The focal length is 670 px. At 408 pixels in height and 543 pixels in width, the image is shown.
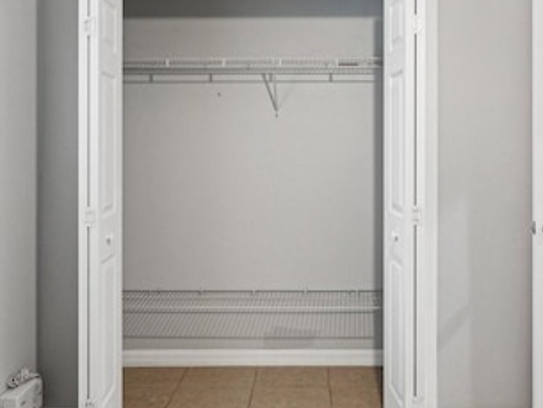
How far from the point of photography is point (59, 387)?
10.8ft

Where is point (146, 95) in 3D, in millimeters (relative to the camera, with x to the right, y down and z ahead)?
(-760, -669, 4059)

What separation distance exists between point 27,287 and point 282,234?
1.54 meters

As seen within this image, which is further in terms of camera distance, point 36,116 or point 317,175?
point 317,175

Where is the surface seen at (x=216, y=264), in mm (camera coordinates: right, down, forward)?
(-336, 364, 4149)

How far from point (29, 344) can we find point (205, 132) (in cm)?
157

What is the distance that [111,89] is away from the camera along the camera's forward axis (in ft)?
9.83

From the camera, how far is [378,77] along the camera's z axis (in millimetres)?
3956

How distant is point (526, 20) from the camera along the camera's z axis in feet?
9.99

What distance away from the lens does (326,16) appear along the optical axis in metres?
3.94

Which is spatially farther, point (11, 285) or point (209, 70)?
point (209, 70)

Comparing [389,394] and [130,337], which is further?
[130,337]

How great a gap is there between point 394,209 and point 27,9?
6.28 feet

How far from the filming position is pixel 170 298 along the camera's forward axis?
4.17m

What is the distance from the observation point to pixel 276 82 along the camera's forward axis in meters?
4.00

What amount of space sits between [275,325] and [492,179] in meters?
1.69

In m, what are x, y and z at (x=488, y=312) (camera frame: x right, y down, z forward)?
(1.03, 0.51, 3.17)

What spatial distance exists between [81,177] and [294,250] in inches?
66.8

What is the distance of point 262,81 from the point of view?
4.01 m

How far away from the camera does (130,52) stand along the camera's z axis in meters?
4.03

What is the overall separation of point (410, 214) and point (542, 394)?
109cm
